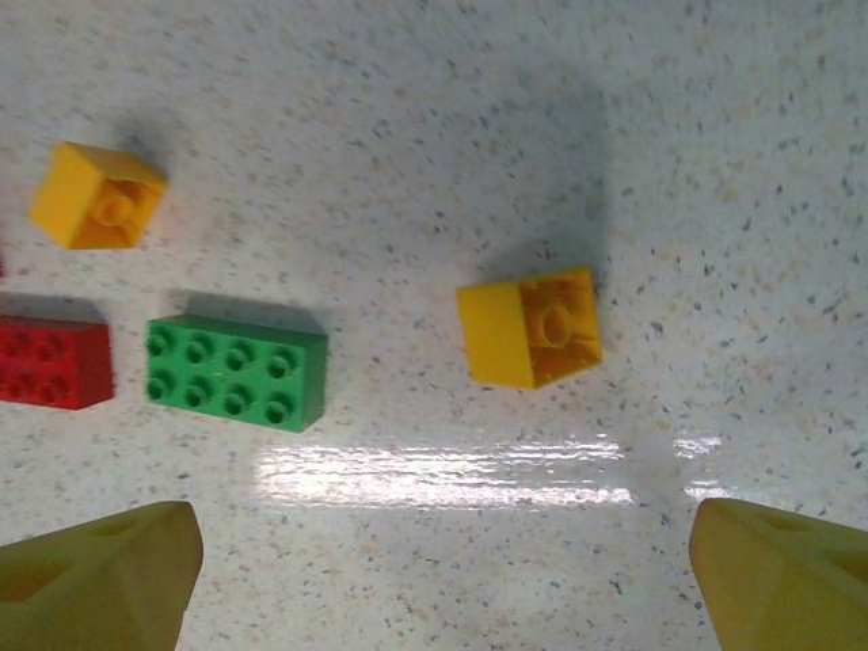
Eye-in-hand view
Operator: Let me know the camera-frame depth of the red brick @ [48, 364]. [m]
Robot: Roughly 0.206 m.
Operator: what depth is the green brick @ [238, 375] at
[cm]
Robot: 18.7 cm, roughly.
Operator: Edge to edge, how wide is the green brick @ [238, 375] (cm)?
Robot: Somewhere near 3.5 cm.
